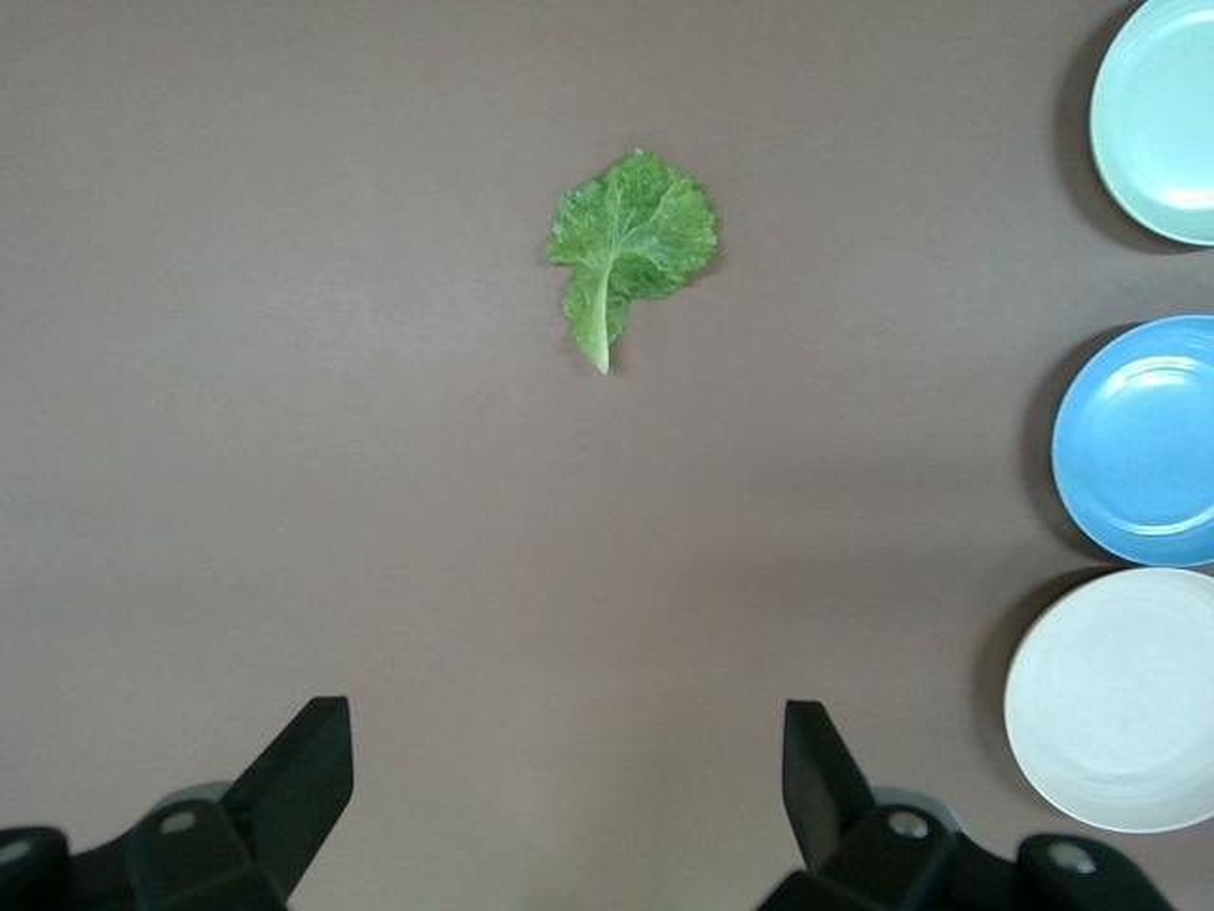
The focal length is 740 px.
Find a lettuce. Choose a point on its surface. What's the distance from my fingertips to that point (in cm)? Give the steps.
Where the fingertips would meet: at (566, 741), depth: about 16.4 cm
Lettuce: at (634, 232), depth: about 56.7 cm
Ahead = object depth - fingertip depth = 56.7 - 16.4 = 40.3 cm
Right of the fingertips: about 2.7 cm
Down from the fingertips: about -24.1 cm
Total distance = sqrt(ahead^2 + right^2 + down^2) = sqrt(40.3^2 + 2.7^2 + (-24.1)^2) = 47.0 cm
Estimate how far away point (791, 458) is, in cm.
60.2
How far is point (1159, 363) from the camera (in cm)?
56.9
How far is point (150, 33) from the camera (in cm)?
57.8
